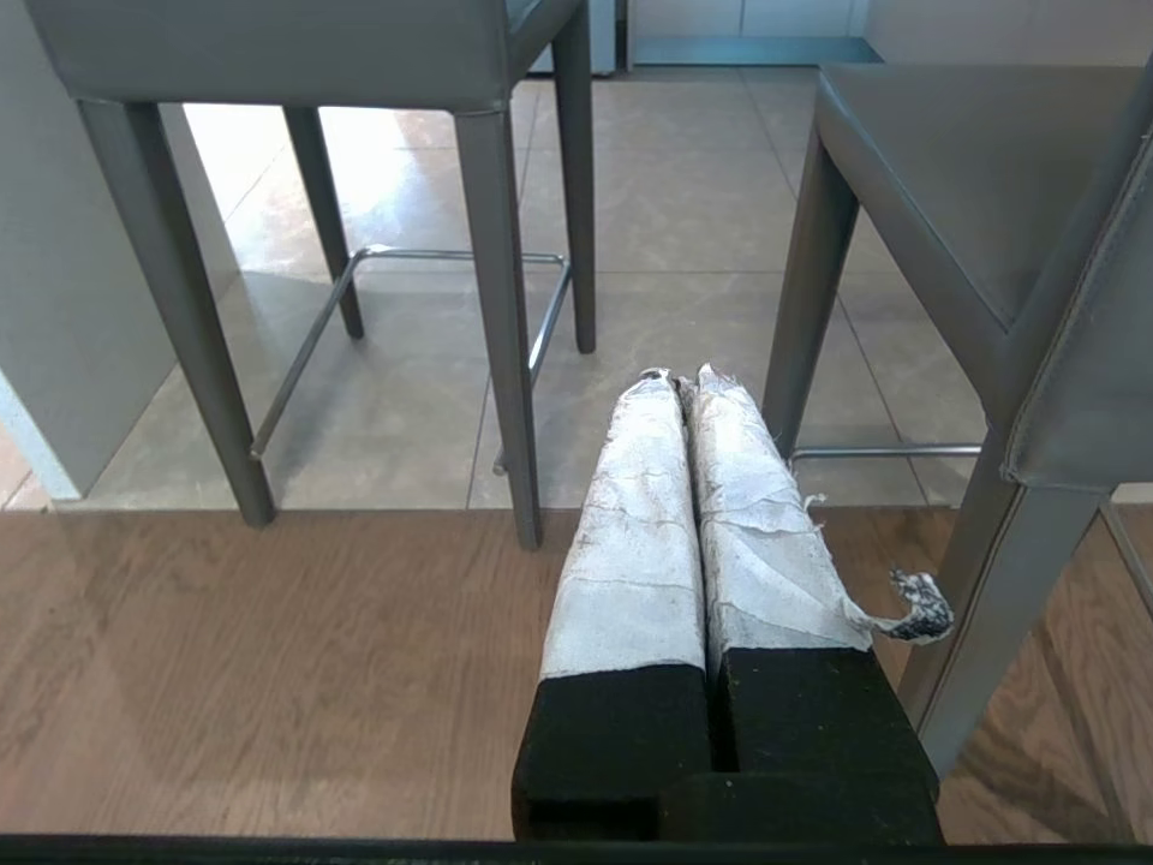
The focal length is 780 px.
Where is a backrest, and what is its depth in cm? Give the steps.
Position in the image: (312, 52)
Endpoints: (49, 55), (507, 55)
Size in the image = 507 − 49 = 458 px
Actual size ≈ 36.3 cm
Depth = focal length × actual size ÷ size in the image = 780 × 36.3 ÷ 458 = 61.8 cm
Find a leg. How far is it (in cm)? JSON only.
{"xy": [120, 124], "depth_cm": 63.8}
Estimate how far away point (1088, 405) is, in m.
0.28
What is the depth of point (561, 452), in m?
1.07
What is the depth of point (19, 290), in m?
0.88
